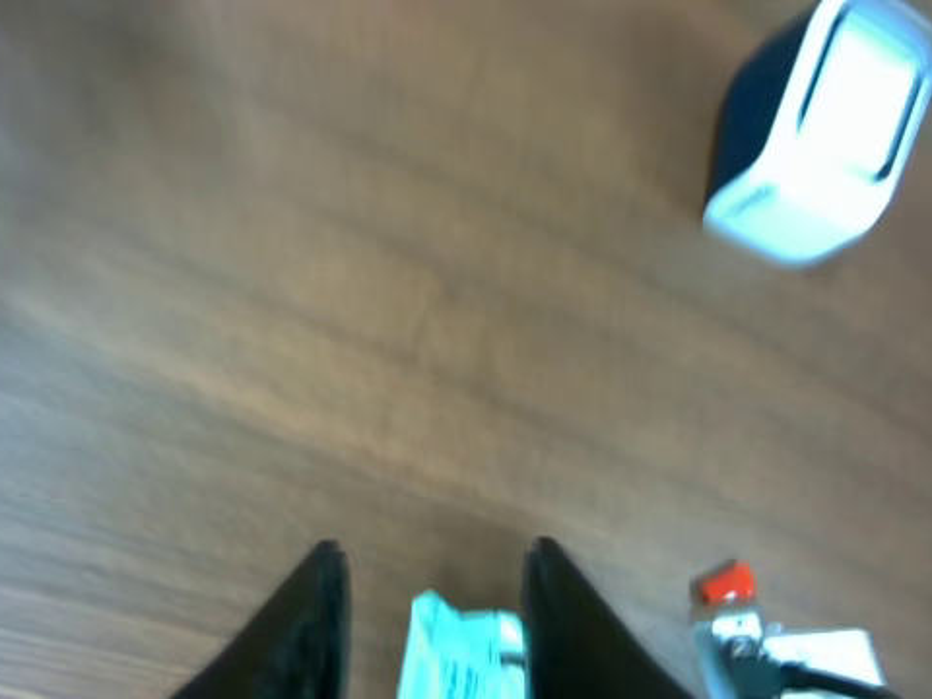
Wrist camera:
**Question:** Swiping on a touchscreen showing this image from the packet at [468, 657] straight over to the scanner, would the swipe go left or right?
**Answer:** right

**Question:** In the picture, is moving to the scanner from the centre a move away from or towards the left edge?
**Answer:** away from

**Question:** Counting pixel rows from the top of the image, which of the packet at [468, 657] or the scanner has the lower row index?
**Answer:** the scanner

